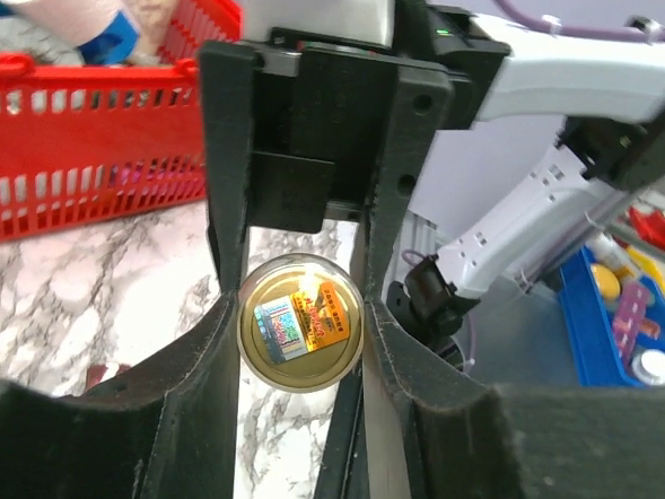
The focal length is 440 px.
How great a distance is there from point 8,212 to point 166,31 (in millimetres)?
367

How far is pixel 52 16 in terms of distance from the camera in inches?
18.31

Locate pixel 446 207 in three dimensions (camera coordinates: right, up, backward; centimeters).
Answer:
(21.7, 8.1, -84.7)

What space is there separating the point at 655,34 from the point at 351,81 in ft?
1.03

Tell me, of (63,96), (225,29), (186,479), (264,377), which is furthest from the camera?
(225,29)

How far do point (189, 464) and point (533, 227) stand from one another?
462 millimetres

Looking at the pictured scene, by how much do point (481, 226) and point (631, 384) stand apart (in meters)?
0.38

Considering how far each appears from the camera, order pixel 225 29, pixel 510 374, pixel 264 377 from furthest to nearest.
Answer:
pixel 510 374 > pixel 225 29 > pixel 264 377

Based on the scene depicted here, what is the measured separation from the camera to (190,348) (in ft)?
0.32

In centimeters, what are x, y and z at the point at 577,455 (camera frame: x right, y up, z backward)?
(1.7, -1.4, -3.1)

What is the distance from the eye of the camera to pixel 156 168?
0.54 m

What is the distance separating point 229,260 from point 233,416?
79 millimetres

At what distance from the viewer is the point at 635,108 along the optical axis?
1.178 feet

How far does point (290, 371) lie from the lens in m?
0.14

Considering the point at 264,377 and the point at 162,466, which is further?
the point at 264,377

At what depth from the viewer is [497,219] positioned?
1.617ft

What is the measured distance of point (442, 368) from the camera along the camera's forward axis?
0.282 ft

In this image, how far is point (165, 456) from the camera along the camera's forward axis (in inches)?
2.53

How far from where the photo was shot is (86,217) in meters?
0.53

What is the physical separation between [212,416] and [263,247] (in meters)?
0.57

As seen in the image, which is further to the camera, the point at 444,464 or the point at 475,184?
the point at 475,184

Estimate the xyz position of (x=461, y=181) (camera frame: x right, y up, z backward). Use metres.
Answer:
(0.233, 0.124, -0.803)

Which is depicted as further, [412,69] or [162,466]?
[412,69]
